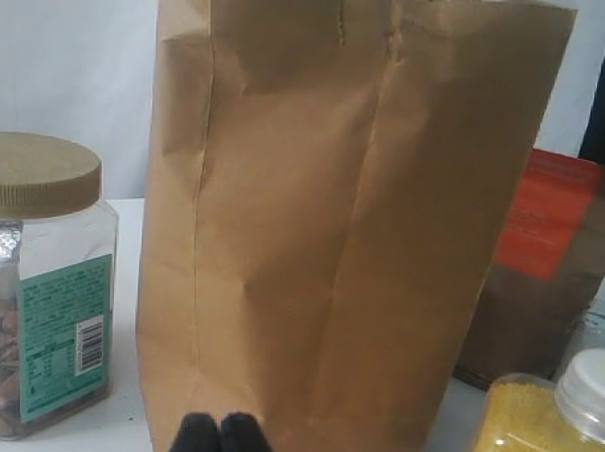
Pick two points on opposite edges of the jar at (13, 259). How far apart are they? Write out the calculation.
True span ~ 18.1 cm
Edges: (13, 134), (13, 438)
Span in the image = 438 - 134 = 304 px
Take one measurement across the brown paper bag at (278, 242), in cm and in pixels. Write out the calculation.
True span ~ 16.4 cm
Edges: (145, 233), (490, 257)
Span in the image = sqrt((490 - 145)**2 + (257 - 233)**2) = 346 px
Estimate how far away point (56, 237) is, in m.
0.350
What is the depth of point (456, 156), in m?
0.273
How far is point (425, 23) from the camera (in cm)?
24.9
